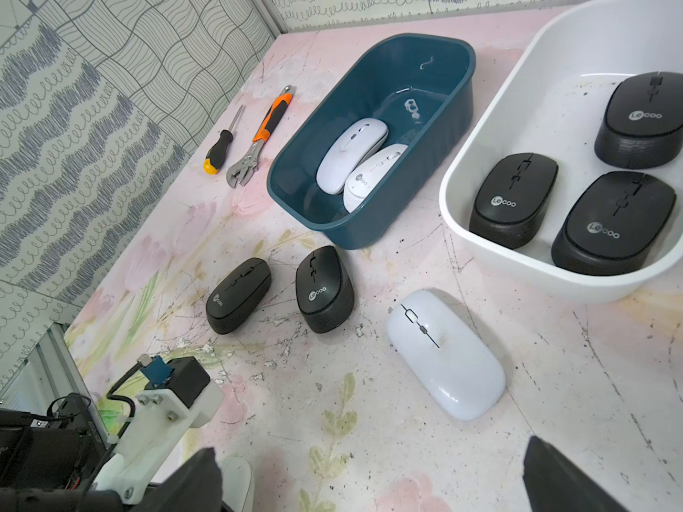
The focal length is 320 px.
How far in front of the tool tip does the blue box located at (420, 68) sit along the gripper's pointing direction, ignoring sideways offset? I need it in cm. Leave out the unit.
40.4
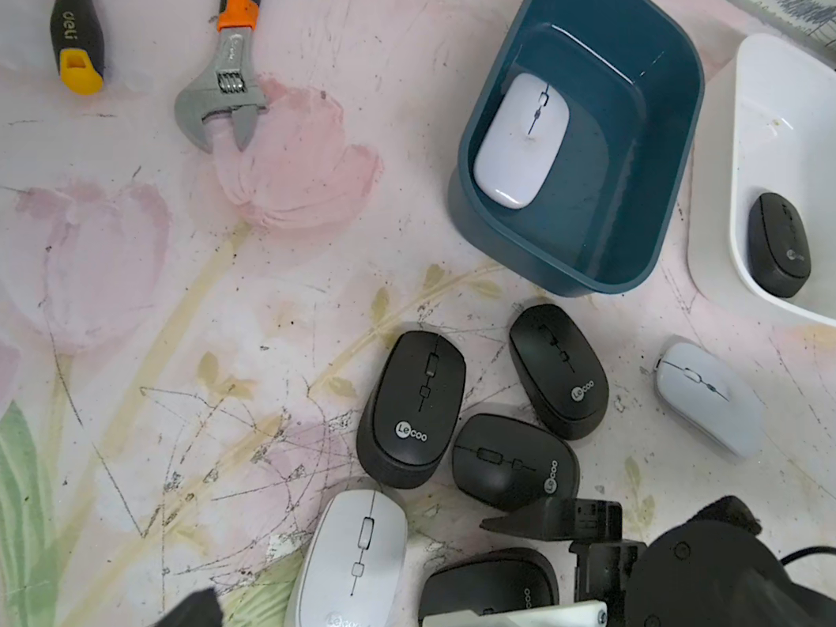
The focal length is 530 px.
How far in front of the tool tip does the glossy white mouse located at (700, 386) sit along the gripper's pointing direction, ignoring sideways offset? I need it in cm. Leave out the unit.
30.2
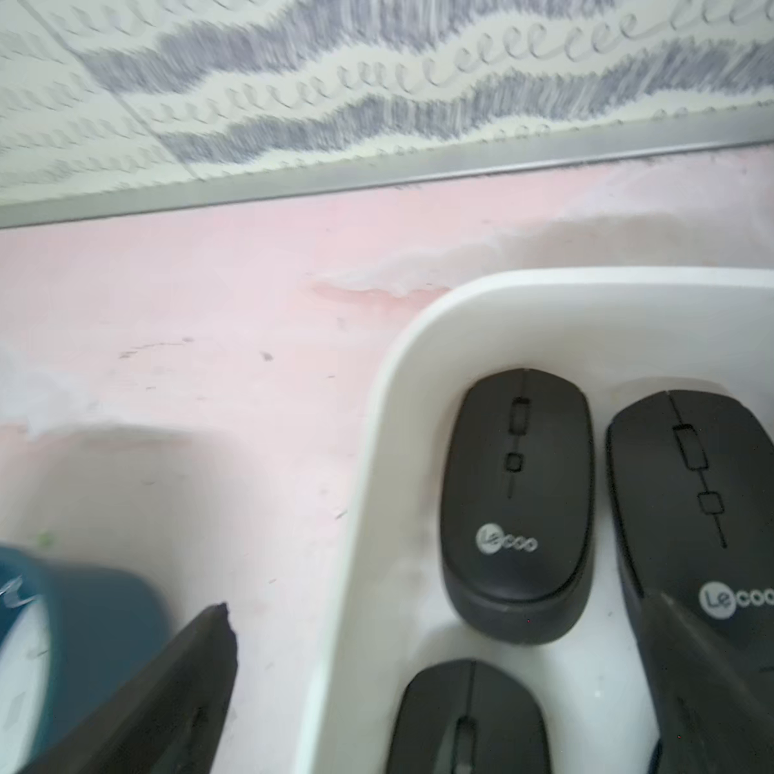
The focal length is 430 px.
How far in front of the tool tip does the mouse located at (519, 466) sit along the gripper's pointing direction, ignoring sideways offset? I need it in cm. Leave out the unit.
6.9
